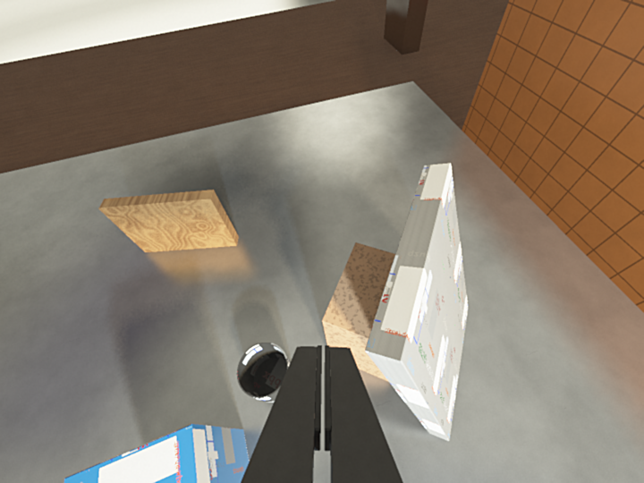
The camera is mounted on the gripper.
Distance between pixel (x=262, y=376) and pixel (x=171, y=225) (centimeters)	24.2 cm
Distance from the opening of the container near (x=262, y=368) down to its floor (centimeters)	5.4 cm
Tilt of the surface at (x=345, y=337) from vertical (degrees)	0°
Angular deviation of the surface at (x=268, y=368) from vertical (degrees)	90°
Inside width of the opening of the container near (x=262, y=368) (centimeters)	5.1 cm
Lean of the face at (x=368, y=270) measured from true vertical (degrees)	90°
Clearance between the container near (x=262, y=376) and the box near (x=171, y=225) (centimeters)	18.3 cm
